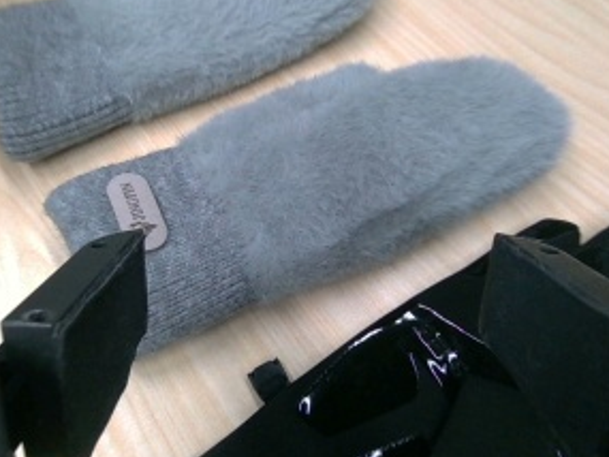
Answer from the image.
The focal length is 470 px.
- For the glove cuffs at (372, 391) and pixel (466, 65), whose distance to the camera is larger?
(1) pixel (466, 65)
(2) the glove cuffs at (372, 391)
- 1
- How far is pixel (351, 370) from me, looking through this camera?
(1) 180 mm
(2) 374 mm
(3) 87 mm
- 1
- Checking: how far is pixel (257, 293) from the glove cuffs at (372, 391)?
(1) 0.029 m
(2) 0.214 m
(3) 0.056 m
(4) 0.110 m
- 3
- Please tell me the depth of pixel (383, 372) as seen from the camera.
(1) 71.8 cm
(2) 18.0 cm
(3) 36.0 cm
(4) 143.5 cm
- 2
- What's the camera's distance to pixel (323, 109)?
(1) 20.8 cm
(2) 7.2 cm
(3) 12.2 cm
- 1
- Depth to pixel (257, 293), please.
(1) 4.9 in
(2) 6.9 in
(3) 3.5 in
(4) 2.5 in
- 2
